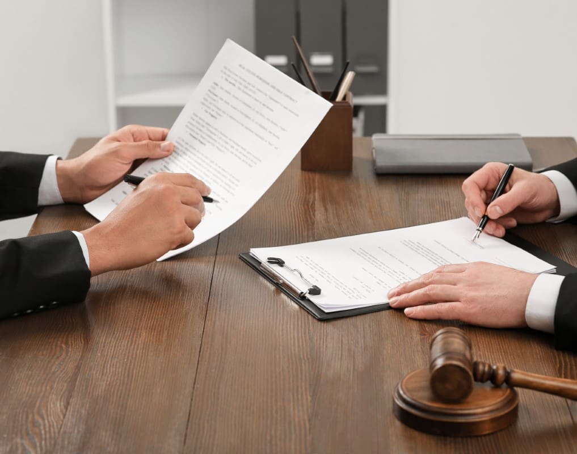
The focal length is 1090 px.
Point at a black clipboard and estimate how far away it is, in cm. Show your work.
Pixel: (377, 308)
Edges: (282, 291), (573, 267)
Span in the image = sqrt((573 - 282)^2 + (291 - 267)^2) = 292 px
Real span: about 28.3 cm
Depth = focal length * real span / span in the image = 1090 * 28.3 / 292 = 105.6 cm
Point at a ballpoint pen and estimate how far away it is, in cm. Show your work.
Pixel: (140, 179)
Edges: (124, 177), (217, 201)
Span in the image = sqrt((217 - 124)^2 + (201 - 177)^2) = 96 px
Real span: about 10.2 cm
Depth = focal length * real span / span in the image = 1090 * 10.2 / 96 = 115.8 cm
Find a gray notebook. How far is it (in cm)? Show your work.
Pixel: (446, 152)
Edges: (373, 153), (527, 151)
Span in the image = sqrt((527 - 373)^2 + (153 - 151)^2) = 154 px
Real span: about 19.5 cm
Depth = focal length * real span / span in the image = 1090 * 19.5 / 154 = 138.0 cm
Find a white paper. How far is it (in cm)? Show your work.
Pixel: (388, 261)
Edges: (252, 254), (552, 266)
Span in the image = sqrt((552 - 252)^2 + (266 - 254)^2) = 300 px
Real span: about 29.9 cm
Depth = focal length * real span / span in the image = 1090 * 29.9 / 300 = 108.6 cm
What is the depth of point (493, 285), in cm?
98.6
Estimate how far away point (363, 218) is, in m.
1.20
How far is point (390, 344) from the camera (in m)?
0.94
